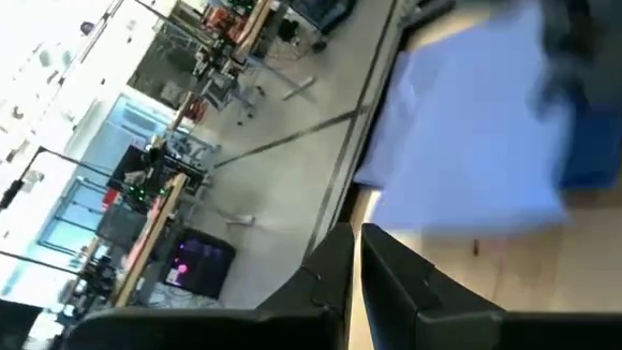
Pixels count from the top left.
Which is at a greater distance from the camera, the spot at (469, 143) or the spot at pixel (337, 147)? the spot at pixel (337, 147)
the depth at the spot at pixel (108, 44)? approx. 14.9 feet
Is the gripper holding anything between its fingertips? No, the fingertips are close together with nothing visible between them.
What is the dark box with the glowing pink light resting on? The floor
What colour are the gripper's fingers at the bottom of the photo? Black
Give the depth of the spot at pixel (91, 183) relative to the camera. approx. 12.7 feet
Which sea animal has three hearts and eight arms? An octopus
